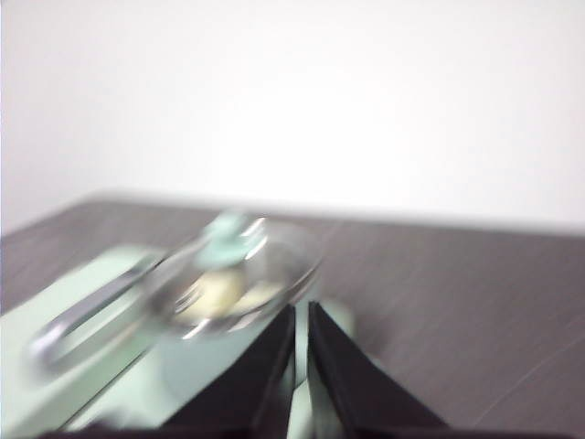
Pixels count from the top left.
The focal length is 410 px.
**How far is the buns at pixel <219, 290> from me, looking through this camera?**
approx. 14.0in

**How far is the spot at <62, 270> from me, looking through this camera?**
approx. 27.8in

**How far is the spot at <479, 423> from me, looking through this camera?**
approx. 14.3in

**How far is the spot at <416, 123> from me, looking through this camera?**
approx. 27.5in

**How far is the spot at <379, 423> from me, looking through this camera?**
approx. 2.6in

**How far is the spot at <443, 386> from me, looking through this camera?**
approx. 16.0in

